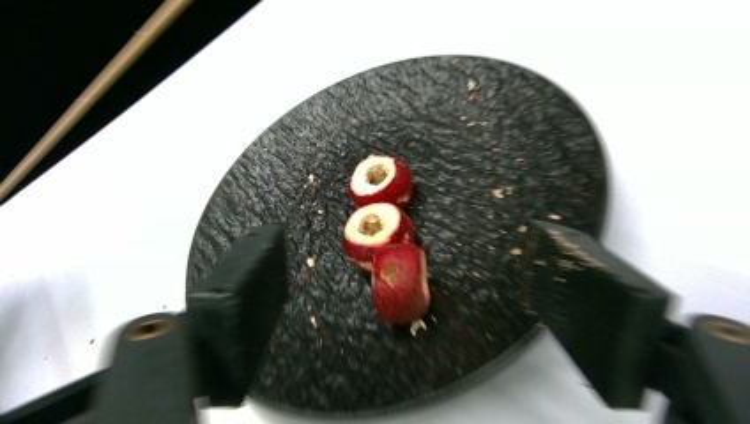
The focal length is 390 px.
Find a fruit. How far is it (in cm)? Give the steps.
Pixel: (379, 227)
Endpoints: (345, 252), (404, 212)
Span in pixels = √((404 − 345)² + (252 − 212)²) = 71 px
True span ≈ 3.1 cm
Distance from the camera = focal length × true span / span in pixels = 390 × 3.1 / 71 = 17.0 cm
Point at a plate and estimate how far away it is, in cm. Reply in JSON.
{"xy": [490, 135], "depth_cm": 19.2}
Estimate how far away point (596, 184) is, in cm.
14.6
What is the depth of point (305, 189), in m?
0.228
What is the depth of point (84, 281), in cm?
28.5
